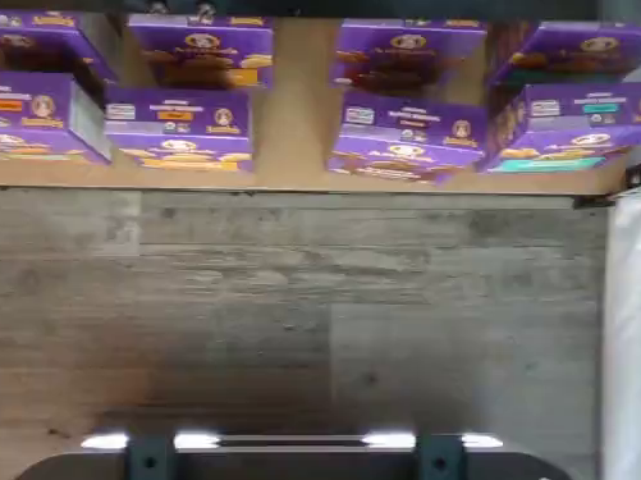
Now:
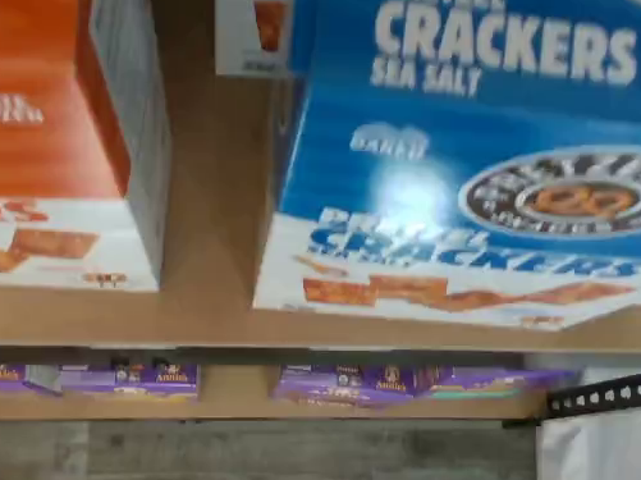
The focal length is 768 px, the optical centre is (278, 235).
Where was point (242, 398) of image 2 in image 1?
[296, 170]
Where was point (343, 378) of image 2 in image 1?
[407, 132]
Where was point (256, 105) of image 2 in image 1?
out of view
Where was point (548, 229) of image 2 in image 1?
out of view
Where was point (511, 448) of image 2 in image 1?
[580, 228]
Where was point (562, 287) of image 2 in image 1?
out of view
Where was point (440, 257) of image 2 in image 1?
out of view
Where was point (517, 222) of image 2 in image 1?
out of view
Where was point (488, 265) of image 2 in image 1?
out of view
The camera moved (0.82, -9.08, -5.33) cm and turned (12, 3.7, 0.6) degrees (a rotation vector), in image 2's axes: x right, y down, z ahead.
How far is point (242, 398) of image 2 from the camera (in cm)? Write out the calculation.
Match in image 1: (296, 170)
Lens distortion: small
With the camera's turn undone = (296, 170) rotated by (-12, -3.7, -0.6) degrees = (246, 332)
Shift in y = 332 − 398 = -66 px
Pixels from centre = 332 − 235 = 97 px
Depth = (focal length × move down − pixels from centre × move ahead) ÷ shift = (768 × (-9.08) − 97 × (-5.33)) ÷ (-66) = (-6973.44 − (-517.01)) ÷ (-66) = -6456.43 ÷ (-66) = 97.8 cm
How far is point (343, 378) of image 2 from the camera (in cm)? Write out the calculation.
Match in image 1: (407, 132)
Lens distortion: small
With the camera's turn undone = (407, 132) rotated by (-12, -3.7, -0.6) degrees = (355, 293)
Shift in y = 293 − 378 = -85 px
Pixels from centre = 293 − 235 = 58 px
Depth = (focal length × move down − pixels from centre × move ahead) ÷ shift = (768 × (-9.08) − 58 × (-5.33)) ÷ (-85) = (-6973.44 − (-309.14)) ÷ (-85) = -6664.3 ÷ (-85) = 78.4 cm
